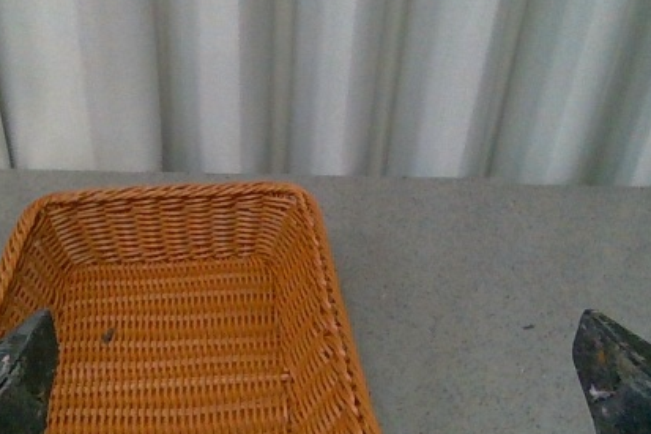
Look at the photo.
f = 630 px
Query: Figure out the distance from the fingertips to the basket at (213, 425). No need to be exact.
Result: 0.33 metres
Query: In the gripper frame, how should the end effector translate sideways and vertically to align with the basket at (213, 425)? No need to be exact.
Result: 0.03 metres to the left, 0.26 metres down
